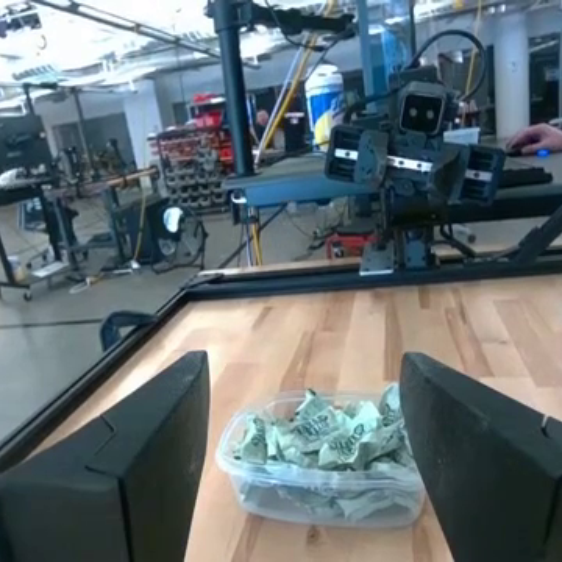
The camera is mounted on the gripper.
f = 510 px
Teleop check: in the wrist view, should I jog up or down to line up with the container at column 284, row 492, and how far?
Target offset 6.4 in down.

Range to the container at column 284, row 492?
About 11.8 in.

